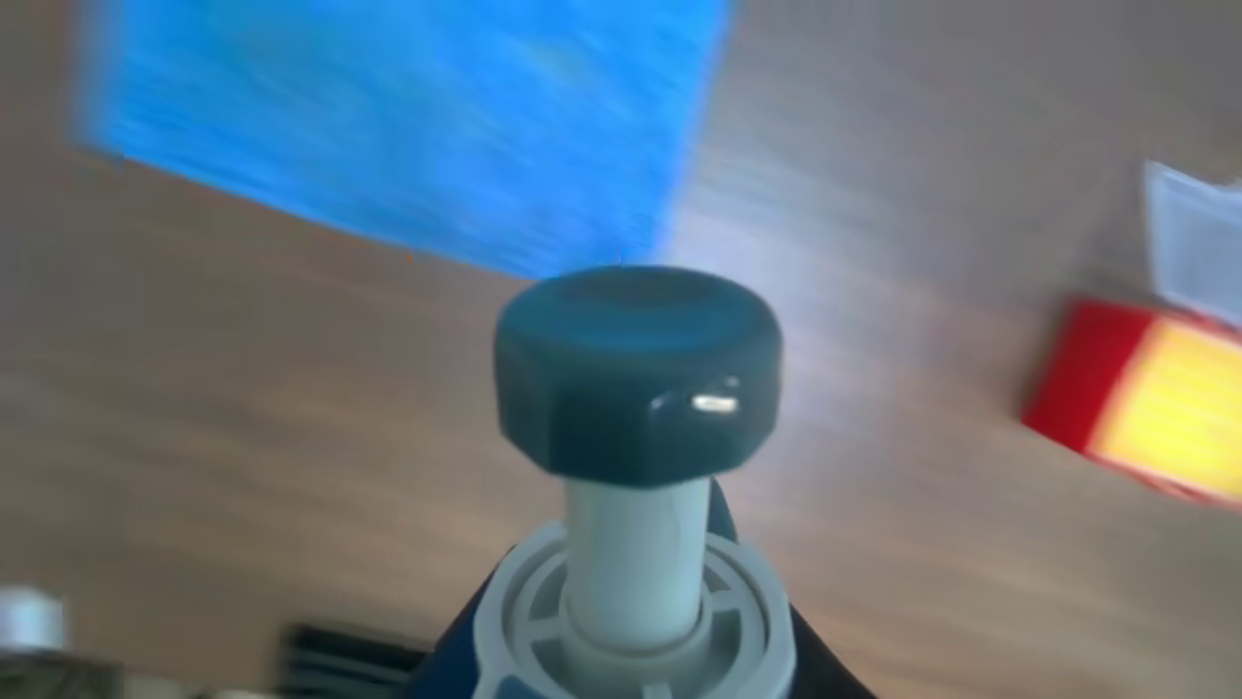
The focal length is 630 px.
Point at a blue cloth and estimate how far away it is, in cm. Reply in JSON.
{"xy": [462, 127], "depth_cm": 33.1}
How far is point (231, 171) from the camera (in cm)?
33.0
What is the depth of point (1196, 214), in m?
0.359
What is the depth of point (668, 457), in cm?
6.1
